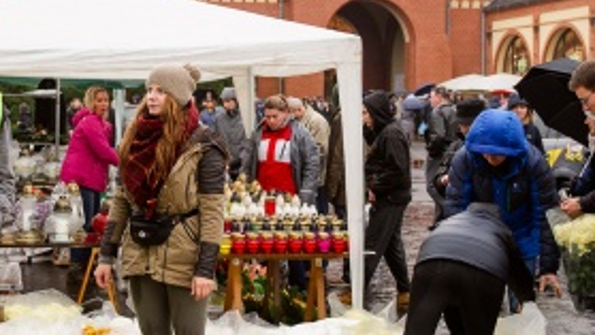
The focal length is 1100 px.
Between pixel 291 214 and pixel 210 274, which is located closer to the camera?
pixel 210 274

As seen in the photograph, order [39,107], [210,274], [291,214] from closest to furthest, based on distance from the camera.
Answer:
[210,274] < [291,214] < [39,107]

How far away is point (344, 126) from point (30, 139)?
1494cm

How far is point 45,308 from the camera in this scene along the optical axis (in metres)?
8.61

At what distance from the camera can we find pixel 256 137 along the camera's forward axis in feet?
36.0

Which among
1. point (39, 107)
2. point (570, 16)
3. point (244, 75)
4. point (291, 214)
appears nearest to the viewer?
point (291, 214)

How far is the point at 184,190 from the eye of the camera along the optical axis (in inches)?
217

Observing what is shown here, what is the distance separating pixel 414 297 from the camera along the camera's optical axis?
591cm

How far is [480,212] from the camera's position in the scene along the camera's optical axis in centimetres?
622

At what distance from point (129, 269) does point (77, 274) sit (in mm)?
6060

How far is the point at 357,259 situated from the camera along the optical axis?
870 centimetres

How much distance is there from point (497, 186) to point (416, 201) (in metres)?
13.9

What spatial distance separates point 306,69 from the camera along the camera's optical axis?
37.4 ft

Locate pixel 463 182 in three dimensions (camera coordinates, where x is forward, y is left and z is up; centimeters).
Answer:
(689, -102, -9)

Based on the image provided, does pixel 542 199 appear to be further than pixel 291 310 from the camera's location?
No

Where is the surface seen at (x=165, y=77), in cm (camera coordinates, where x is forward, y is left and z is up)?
(547, 66, 45)

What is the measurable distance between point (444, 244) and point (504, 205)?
0.99 m

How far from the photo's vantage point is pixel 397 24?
37.6 m

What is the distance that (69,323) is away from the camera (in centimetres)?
798

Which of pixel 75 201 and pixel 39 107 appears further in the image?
pixel 39 107

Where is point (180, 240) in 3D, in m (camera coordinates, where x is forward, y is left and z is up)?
(5.54, 0.59, -0.36)

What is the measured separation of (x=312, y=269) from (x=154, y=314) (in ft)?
10.3

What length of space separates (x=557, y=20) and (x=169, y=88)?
30138 mm
